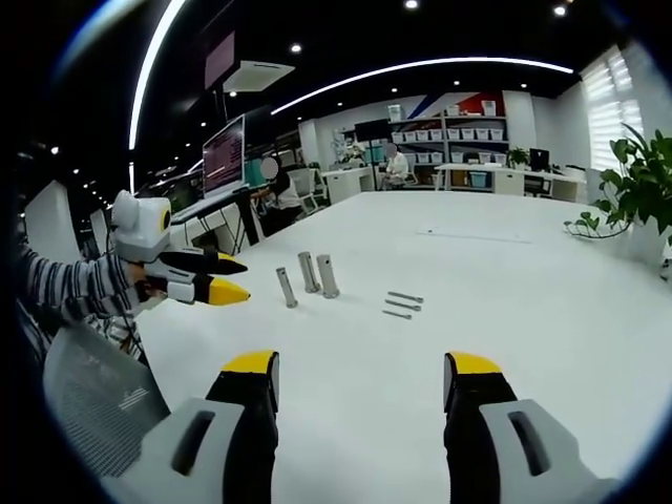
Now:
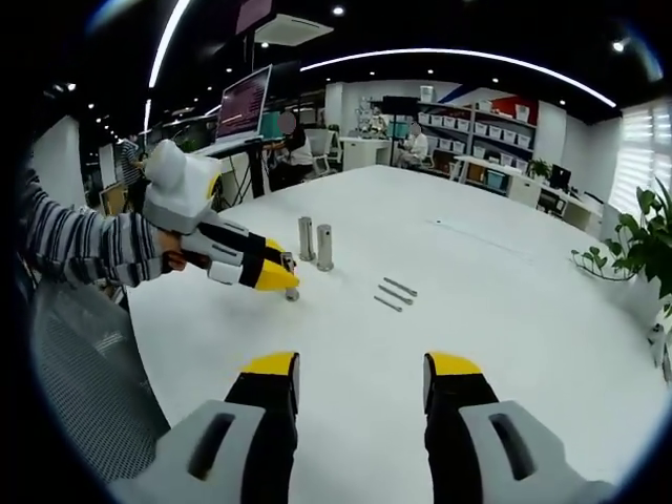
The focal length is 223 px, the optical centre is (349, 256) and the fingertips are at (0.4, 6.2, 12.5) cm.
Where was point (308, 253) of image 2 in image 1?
[312, 285]
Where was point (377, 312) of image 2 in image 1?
[387, 324]
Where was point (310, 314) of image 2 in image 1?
[320, 337]
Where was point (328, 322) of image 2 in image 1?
[342, 342]
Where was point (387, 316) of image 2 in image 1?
[397, 326]
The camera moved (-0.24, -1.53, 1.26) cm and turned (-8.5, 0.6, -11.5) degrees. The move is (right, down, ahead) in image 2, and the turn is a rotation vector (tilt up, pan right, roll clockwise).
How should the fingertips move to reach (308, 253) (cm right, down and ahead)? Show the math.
Match in image 1: (312, 285)
Lens distortion: small
Corrected for the turn = (312, 285) rotated by (8.5, -0.6, 11.5) degrees = (308, 244)
Shift in y = 244 - 253 = -9 px, too small to triangulate
Depth ≈ 33.9 cm
Right of the camera = (x - centre x) * depth / focal length = (308 - 349) * 33.9 / 223 = -6.2 cm
Down from the camera = (y - centre y) * depth / focal length = (253 - 256) * 33.9 / 223 = -0.5 cm
Offset = (right, down, depth) - fingertips = (-6.2, -0.5, 33.9) - (0.4, 6.2, 12.5) = (-6.6, -6.7, 21.4) cm
Would closing now pinch that exact spot? no
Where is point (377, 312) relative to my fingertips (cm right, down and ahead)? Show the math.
Match in image 1: (387, 324)
Lens distortion: too large to triangulate
Depth ≈ 25.5 cm
Right of the camera = (x - centre x) * depth / focal length = (377 - 349) * 25.5 / 223 = 3.2 cm
Down from the camera = (y - centre y) * depth / focal length = (312 - 256) * 25.5 / 223 = 6.4 cm
Offset = (right, down, depth) - fingertips = (3.2, 6.4, 25.5) - (0.4, 6.2, 12.5) = (2.8, 0.2, 13.0) cm
Would closing now pinch that exact spot? no
